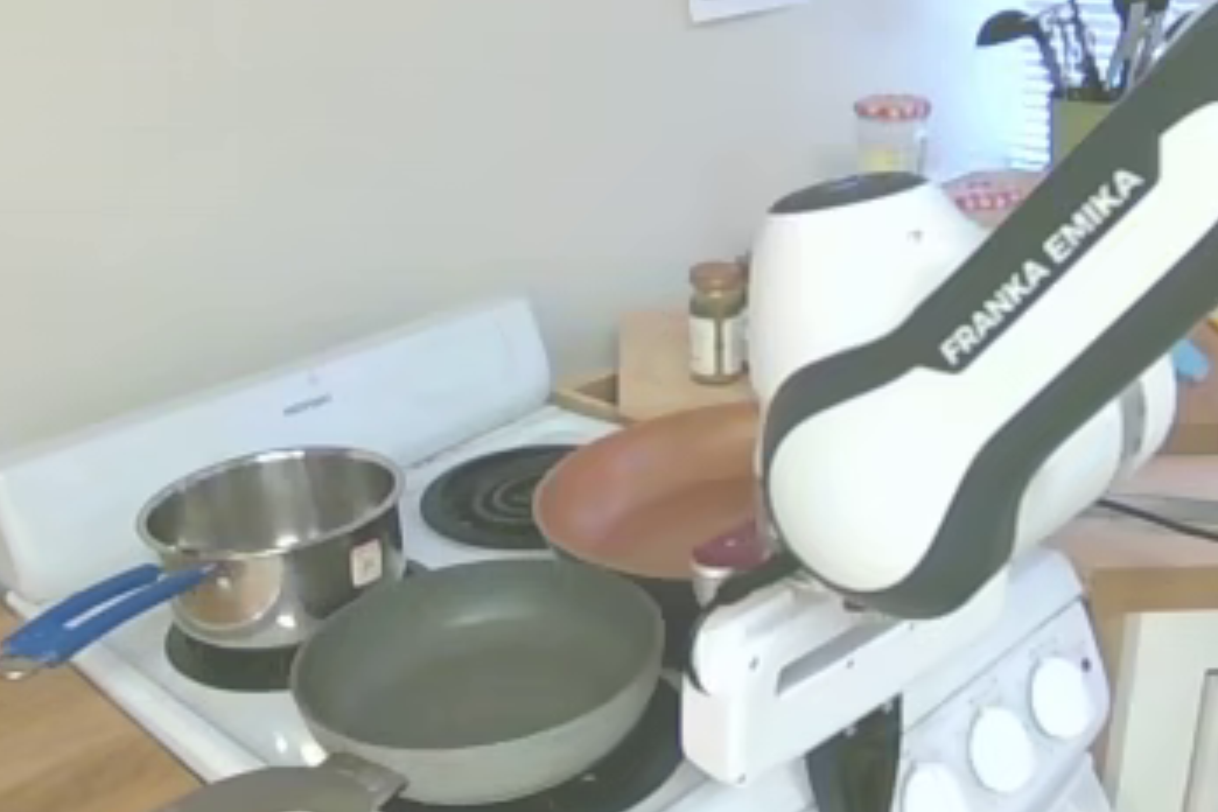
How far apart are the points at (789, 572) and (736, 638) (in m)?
0.043
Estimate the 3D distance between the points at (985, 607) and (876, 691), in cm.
8.3
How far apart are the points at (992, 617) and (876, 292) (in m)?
0.229
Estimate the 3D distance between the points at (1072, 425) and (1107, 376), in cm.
2.3
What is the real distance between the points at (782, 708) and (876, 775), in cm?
10.4
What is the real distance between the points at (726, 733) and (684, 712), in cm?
2.7
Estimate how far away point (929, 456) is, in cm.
44.4
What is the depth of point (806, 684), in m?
0.619
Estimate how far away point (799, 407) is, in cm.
47.9
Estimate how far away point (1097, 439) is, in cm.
48.9
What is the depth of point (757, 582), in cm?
60.2
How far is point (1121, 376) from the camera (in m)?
0.405
